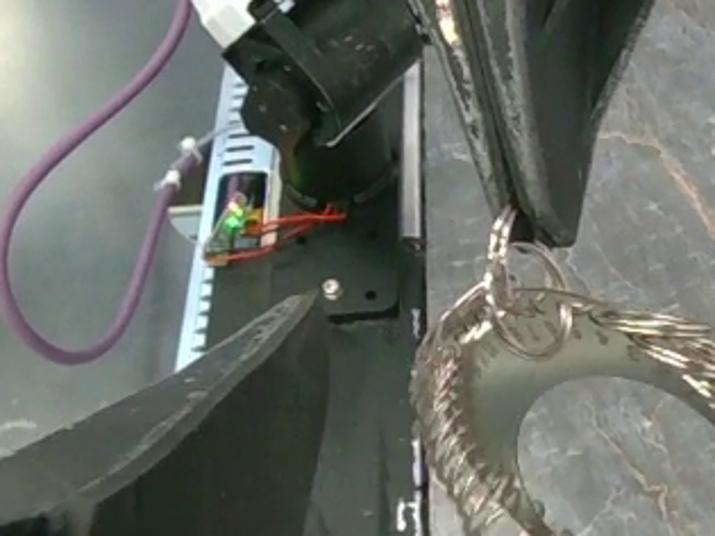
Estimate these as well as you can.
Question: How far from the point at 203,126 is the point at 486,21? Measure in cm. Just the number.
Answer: 48.2

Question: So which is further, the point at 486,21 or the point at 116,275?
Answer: point at 116,275

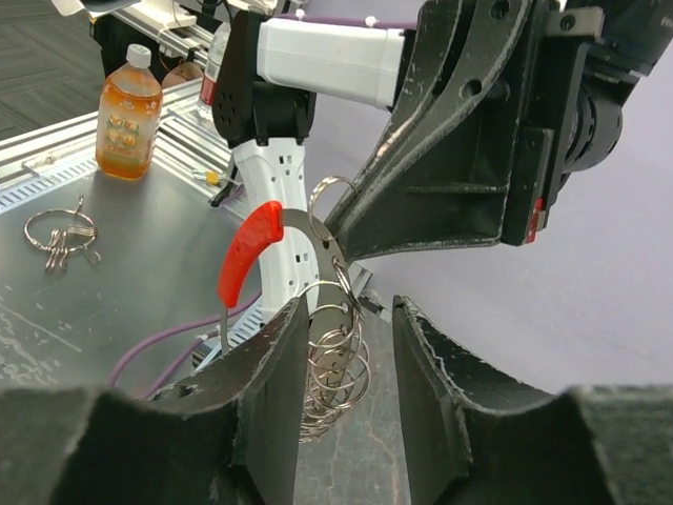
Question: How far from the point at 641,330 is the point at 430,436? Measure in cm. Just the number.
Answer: 77.1

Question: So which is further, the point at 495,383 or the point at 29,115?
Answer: point at 29,115

